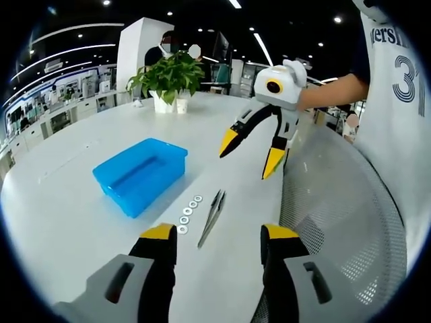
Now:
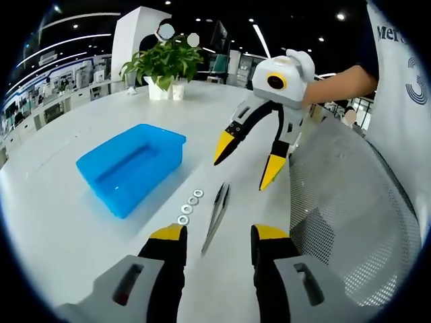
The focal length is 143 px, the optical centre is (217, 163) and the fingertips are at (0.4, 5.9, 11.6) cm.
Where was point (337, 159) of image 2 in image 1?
[327, 165]
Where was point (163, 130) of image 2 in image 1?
[168, 144]
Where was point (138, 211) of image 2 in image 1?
[147, 212]
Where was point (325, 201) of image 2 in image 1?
[315, 206]
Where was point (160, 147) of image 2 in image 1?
[166, 159]
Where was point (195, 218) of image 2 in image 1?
[194, 219]
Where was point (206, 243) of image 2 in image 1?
[202, 240]
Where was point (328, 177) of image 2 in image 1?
[318, 184]
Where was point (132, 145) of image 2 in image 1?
[141, 157]
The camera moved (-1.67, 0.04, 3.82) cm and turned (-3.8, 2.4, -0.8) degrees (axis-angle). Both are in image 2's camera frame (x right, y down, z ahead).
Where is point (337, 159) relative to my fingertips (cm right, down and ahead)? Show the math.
Same point in image 1: (327, 165)
Lens distortion: too large to triangulate
Depth by eye ≈ 20.7 cm
Right of the camera ≈ 23.7 cm
Down from the camera ≈ -0.8 cm
From the fingertips = (right, down, depth) - fingertips = (23.7, -0.8, 20.7) - (0.4, 5.9, 11.6) = (23.3, -6.7, 9.1) cm
Between the fingers? no
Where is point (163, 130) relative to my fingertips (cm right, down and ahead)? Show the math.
Same point in image 1: (168, 144)
Lens distortion: small
Without the rotation = (168, 144) rotated by (3.8, -2.4, 0.8) degrees = (161, 133)
Shift in y = 133 - 130 = 3 px, too small to triangulate
Depth by eye ≈ 24.8 cm
Right of the camera ≈ -10.2 cm
Down from the camera ≈ -6.2 cm
From the fingertips = (right, down, depth) - fingertips = (-10.2, -6.2, 24.8) - (0.4, 5.9, 11.6) = (-10.6, -12.1, 13.2) cm
Between the fingers? no
